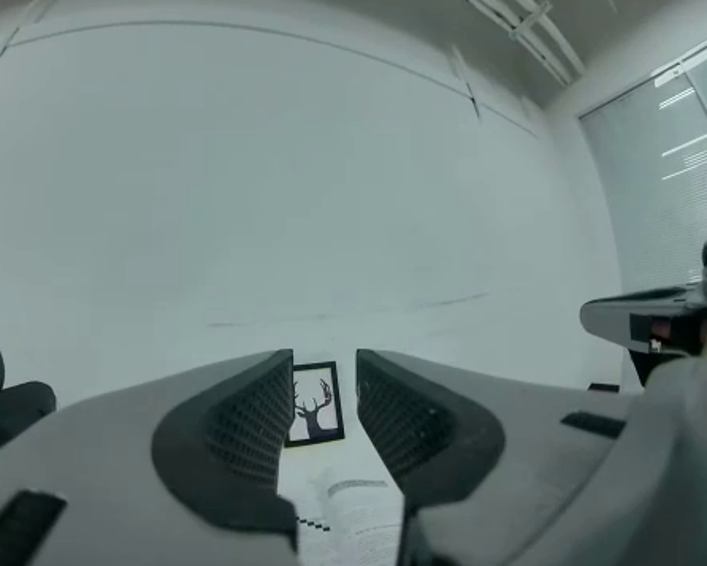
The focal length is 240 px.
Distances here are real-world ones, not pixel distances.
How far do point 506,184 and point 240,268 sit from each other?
133.8 cm

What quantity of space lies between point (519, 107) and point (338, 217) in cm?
199.2

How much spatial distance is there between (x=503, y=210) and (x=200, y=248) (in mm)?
1291

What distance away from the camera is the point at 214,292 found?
0.545m

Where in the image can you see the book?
(357, 527)

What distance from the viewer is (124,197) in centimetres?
43.6

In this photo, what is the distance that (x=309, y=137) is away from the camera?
66.3cm

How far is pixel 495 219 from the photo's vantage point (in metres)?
1.032

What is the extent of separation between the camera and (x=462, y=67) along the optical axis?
1.125 metres

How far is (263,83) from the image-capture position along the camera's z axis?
0.598 meters

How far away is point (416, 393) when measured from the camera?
0.082 meters

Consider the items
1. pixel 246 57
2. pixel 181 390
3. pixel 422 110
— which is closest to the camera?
pixel 181 390

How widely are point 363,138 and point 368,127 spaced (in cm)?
6.3

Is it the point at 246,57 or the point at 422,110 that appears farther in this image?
the point at 422,110

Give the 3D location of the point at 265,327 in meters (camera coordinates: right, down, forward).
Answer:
(-0.222, 0.119, 0.596)

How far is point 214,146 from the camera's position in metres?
0.539

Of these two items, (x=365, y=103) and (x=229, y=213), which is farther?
(x=365, y=103)

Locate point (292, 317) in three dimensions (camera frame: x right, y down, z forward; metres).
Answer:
(-0.159, 0.095, 0.627)
